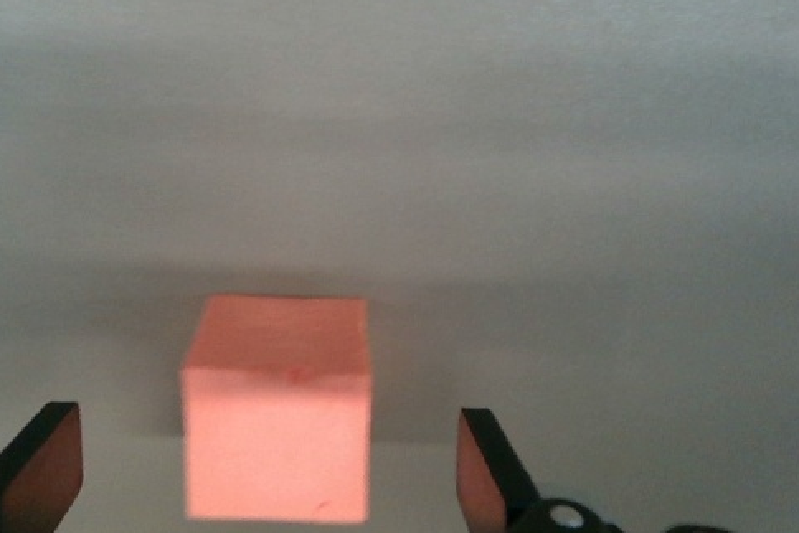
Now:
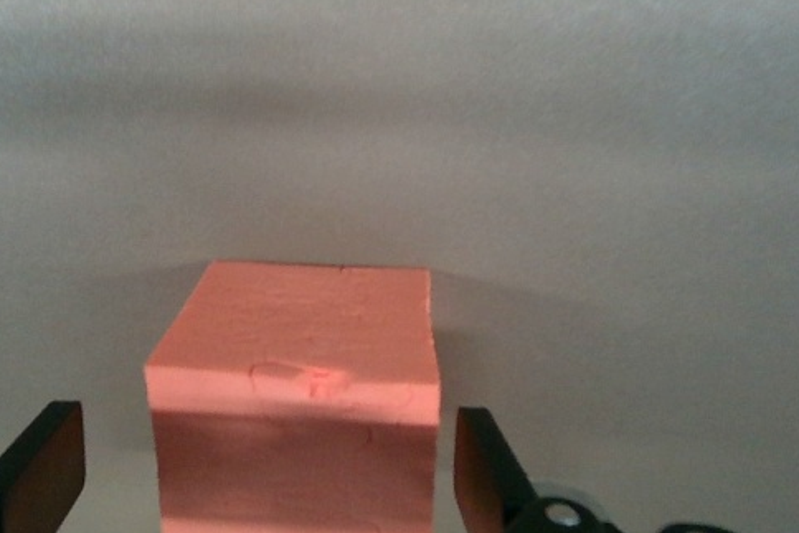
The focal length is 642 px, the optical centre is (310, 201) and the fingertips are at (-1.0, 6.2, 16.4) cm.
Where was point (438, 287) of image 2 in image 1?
[371, 311]
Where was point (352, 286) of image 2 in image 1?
[312, 312]
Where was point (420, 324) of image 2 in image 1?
[357, 337]
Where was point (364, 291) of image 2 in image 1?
[320, 315]
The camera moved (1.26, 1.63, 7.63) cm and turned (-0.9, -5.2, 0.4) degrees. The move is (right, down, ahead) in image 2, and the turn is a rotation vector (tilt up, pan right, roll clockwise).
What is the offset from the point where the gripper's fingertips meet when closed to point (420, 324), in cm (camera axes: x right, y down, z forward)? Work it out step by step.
In image 1: (357, 337)
Lens distortion: small
Corrected for the turn = (357, 337) rotated by (0.9, 5.2, -0.4) degrees = (417, 327)
Shift in x = 417 − 420 = -3 px, too small to triangulate
Depth by eye ≈ 14.7 cm
Right of the camera = (x − centre x) × depth ÷ focal length = (420 − 310) × 14.7 ÷ 642 = 2.5 cm
Down from the camera = (y − centre y) × depth ÷ focal length = (324 − 201) × 14.7 ÷ 642 = 2.8 cm
From the fingertips = (right, down, depth) − fingertips = (2.5, 2.8, 14.7) − (-1.0, 6.2, 16.4) = (3.5, -3.4, -1.7) cm
Is that point where the fingertips would close? no
